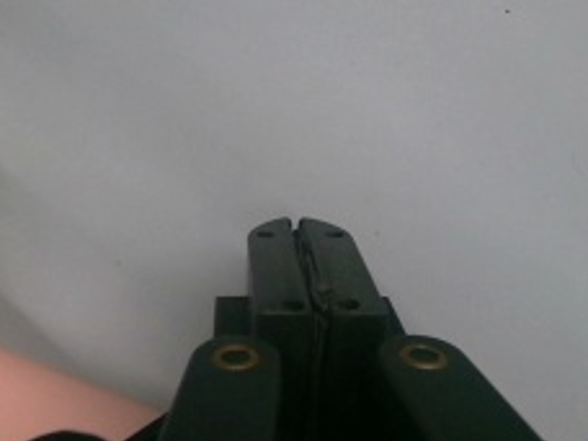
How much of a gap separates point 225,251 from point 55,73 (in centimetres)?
5.6

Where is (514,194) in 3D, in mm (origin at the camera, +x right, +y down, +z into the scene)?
(53, -6, 141)

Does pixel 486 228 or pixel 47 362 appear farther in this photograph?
pixel 486 228

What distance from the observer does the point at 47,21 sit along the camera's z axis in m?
0.126

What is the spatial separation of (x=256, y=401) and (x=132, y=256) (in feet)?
0.195

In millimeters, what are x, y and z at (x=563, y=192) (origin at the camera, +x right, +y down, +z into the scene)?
(66, -7, 145)

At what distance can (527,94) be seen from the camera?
6.10 inches

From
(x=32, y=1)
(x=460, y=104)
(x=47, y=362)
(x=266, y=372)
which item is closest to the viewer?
(x=266, y=372)

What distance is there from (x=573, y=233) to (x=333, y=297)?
8.9 cm

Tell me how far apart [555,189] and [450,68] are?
41mm

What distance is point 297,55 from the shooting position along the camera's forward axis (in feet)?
0.461

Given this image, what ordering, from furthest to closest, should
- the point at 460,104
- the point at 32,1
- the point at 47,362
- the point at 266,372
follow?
the point at 460,104, the point at 32,1, the point at 47,362, the point at 266,372

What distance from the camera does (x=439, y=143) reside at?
0.141 metres

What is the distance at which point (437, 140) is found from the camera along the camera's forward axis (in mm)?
141

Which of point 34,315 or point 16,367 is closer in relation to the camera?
point 16,367

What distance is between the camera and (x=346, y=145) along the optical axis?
0.134 m

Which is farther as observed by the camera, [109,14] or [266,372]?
[109,14]

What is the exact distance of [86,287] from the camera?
0.106 meters

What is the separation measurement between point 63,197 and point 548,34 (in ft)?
0.457

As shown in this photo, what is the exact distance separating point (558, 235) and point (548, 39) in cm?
6.1

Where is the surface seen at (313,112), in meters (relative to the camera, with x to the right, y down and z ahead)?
(0.004, -0.026, 0.135)

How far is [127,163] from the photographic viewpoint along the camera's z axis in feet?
0.386

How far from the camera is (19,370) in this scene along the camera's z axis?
7.1cm
